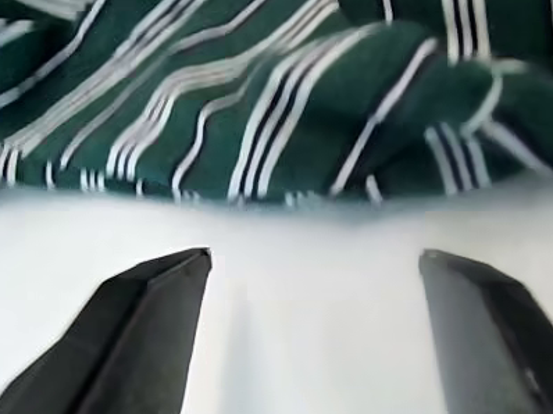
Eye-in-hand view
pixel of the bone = Bone not found.
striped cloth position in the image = (264, 36)
